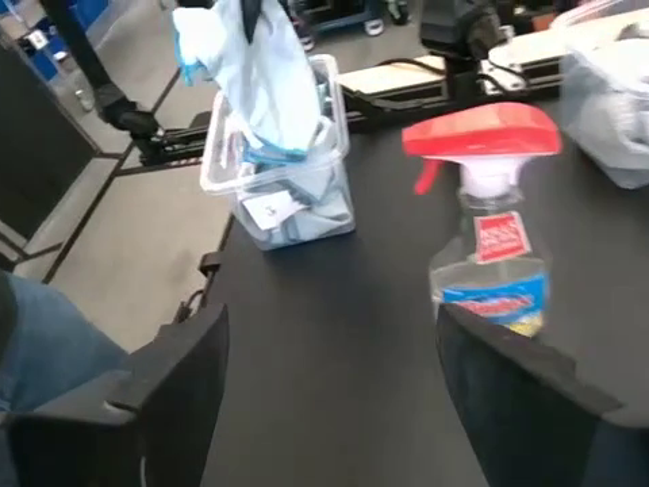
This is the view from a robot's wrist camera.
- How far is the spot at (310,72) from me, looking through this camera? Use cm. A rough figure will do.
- 49 cm.
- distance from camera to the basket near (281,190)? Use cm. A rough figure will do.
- 54 cm.
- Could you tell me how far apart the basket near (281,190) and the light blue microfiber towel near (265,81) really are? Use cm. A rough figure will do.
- 13 cm.
